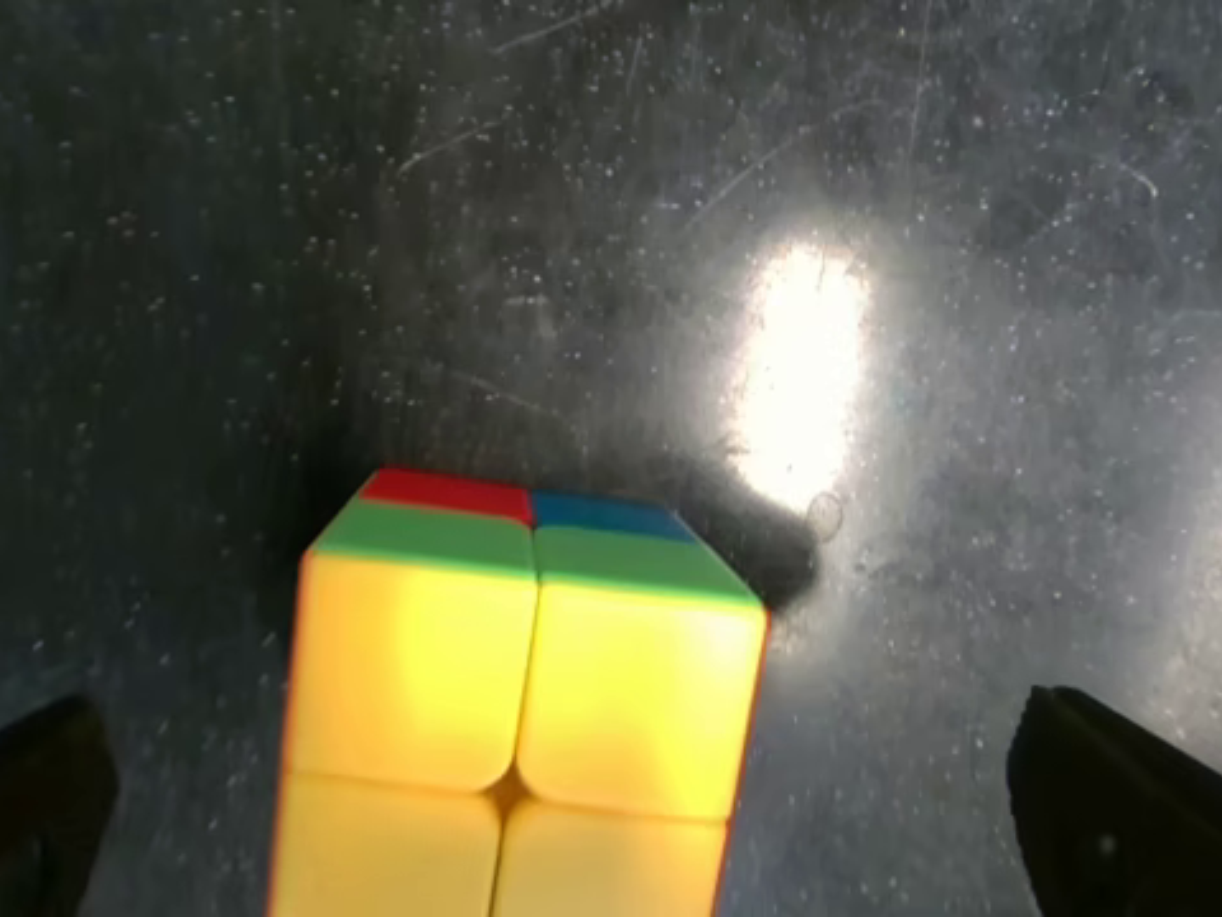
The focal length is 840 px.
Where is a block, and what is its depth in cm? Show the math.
Location: (650, 620)
Edges: (530, 665), (756, 683)
Size in pixels = sqrt((756 - 530)^2 + (683 - 665)^2) = 227 px
Physical size: about 2.4 cm
Depth = focal length * physical size / size in pixels = 840 * 2.4 / 227 = 8.9 cm
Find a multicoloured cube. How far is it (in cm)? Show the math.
Location: (533, 632)
Edges: (292, 688), (745, 733)
Size in pixels = sqrt((745 - 292)^2 + (733 - 688)^2) = 455 px
Physical size: about 4.9 cm
Depth = focal length * physical size / size in pixels = 840 * 4.9 / 455 = 9.0 cm
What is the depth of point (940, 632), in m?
0.141
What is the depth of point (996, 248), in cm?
13.2
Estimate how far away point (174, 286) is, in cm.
13.4
